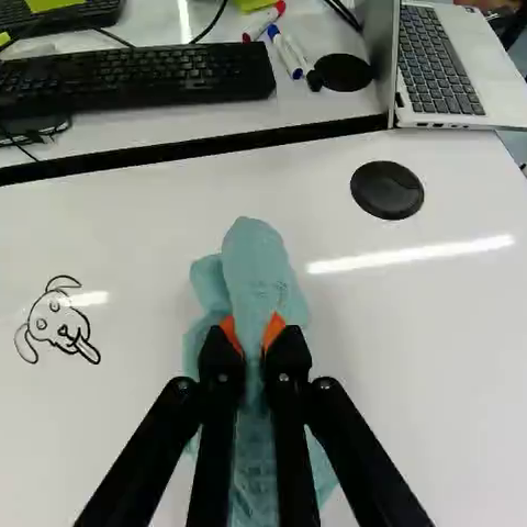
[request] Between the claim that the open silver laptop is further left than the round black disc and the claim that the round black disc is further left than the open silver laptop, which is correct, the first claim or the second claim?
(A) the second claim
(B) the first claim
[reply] A
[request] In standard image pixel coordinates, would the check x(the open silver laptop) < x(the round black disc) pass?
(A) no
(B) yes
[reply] A
